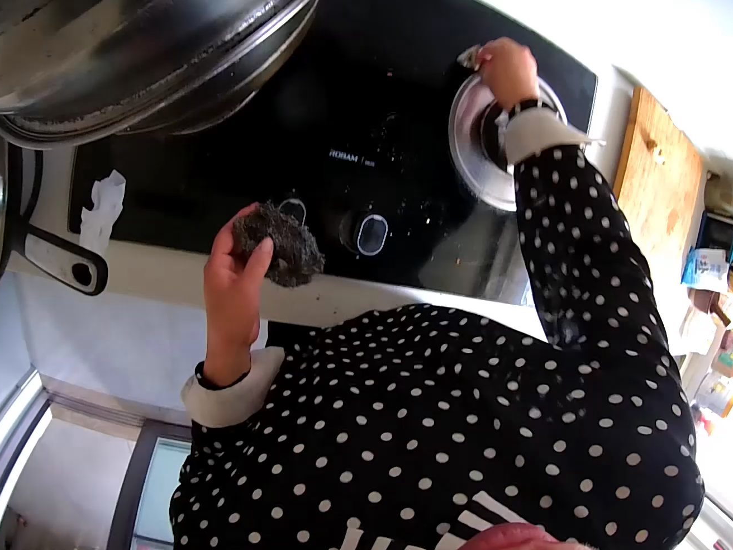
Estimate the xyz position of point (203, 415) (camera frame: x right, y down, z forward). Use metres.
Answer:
(-0.166, 0.137, 0.294)

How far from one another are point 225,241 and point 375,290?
0.23m

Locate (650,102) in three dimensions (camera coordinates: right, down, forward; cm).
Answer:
(54.1, -35.2, 43.1)

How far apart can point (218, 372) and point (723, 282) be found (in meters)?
1.14

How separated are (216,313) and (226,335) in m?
0.02

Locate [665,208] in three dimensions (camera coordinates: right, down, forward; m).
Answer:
(0.633, -0.155, 0.516)

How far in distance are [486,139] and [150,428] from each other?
174.6 cm

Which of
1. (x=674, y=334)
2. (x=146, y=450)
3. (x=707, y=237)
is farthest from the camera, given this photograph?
(x=146, y=450)

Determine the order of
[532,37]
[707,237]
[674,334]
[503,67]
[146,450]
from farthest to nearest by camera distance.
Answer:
[146,450] → [674,334] → [707,237] → [532,37] → [503,67]

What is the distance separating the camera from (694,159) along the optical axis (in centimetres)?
49.9

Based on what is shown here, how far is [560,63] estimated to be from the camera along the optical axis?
412 mm

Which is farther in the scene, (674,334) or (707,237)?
(674,334)

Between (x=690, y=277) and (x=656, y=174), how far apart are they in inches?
16.58

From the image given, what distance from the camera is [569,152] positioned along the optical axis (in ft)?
0.96

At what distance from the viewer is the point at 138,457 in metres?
1.10

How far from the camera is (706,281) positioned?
59.5 cm

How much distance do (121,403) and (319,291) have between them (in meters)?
1.47

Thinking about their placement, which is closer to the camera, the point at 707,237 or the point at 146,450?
the point at 707,237

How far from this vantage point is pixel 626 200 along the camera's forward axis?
1.589 feet

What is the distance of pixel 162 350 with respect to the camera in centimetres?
126.3

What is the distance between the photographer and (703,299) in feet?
2.14

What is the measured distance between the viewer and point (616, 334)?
21.1 cm
